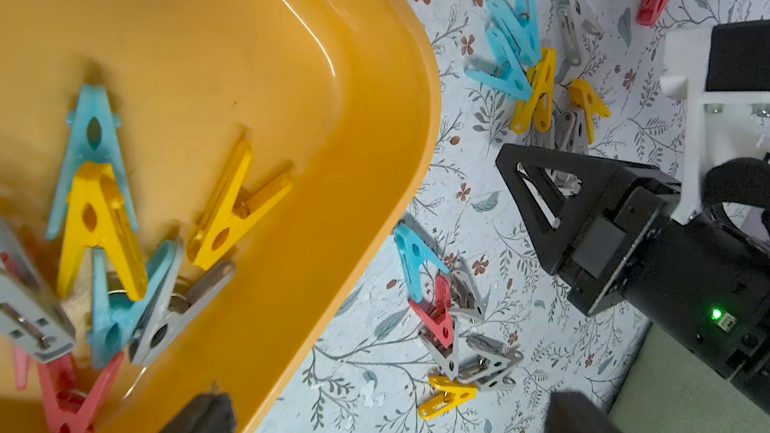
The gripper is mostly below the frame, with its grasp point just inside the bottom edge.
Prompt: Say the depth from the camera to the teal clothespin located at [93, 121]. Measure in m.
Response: About 0.159m.

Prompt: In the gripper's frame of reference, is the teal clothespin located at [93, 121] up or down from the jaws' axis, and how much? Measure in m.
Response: It's 0.031m up.

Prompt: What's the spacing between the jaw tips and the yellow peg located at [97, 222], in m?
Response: 0.131m from the fingertips.

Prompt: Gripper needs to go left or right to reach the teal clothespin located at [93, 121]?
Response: Left!

